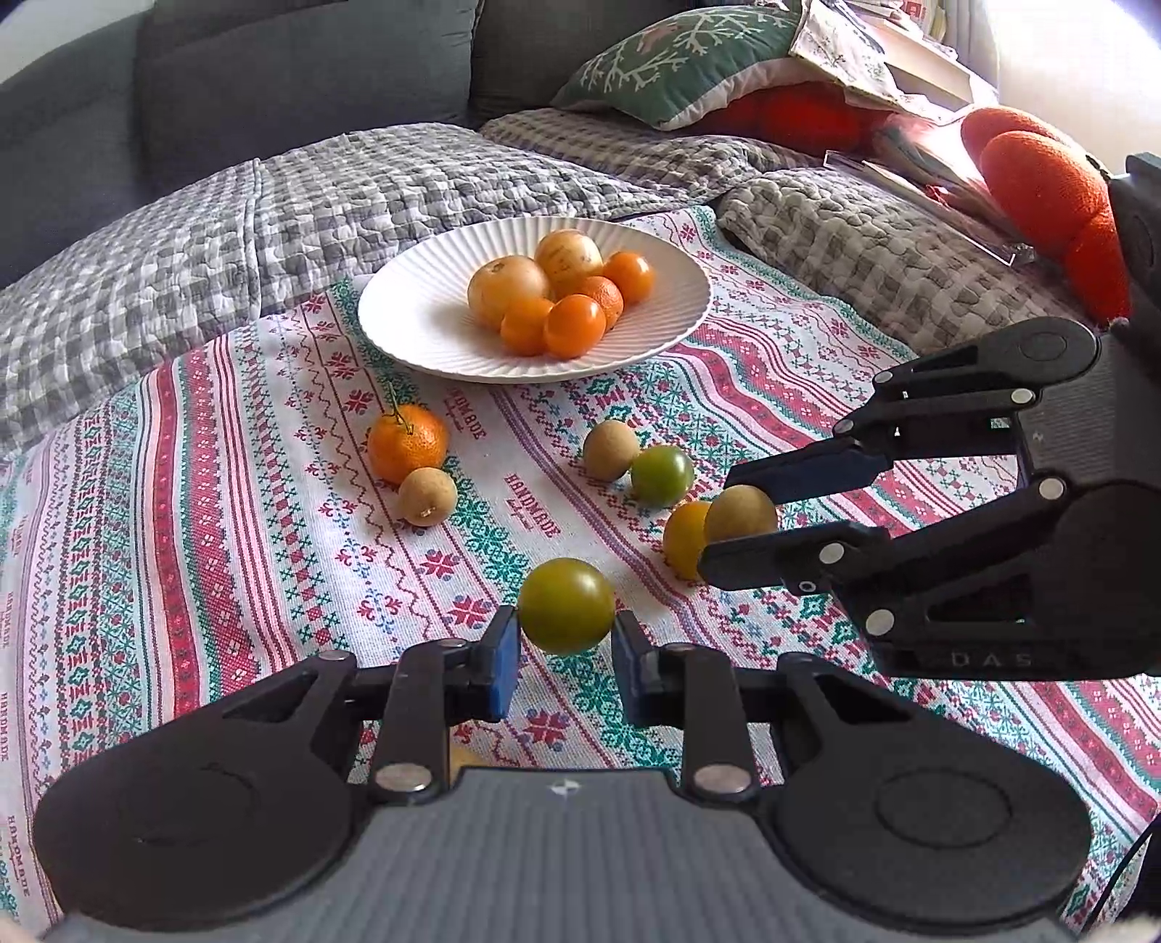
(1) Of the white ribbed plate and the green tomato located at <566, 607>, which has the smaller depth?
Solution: The green tomato
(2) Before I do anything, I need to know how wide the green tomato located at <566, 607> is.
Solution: 28 mm
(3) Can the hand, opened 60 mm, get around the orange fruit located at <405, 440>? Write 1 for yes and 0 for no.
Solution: 1
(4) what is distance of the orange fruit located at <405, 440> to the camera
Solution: 234 mm
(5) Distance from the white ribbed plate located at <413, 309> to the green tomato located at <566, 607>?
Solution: 241 mm
